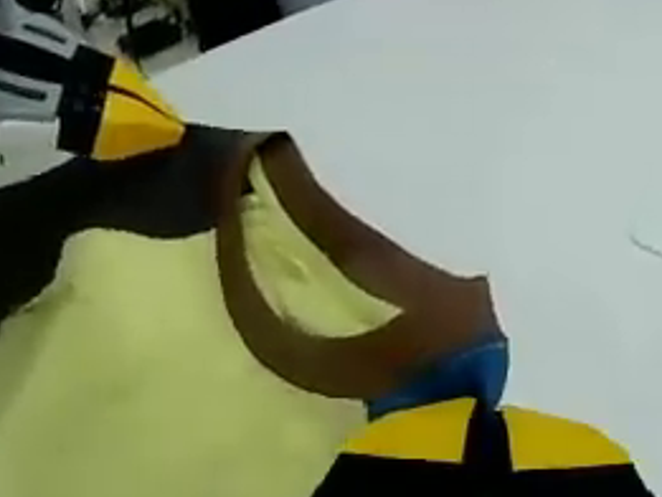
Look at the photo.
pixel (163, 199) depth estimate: 0.255 m
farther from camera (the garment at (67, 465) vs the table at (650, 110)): The table
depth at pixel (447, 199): 0.278 m
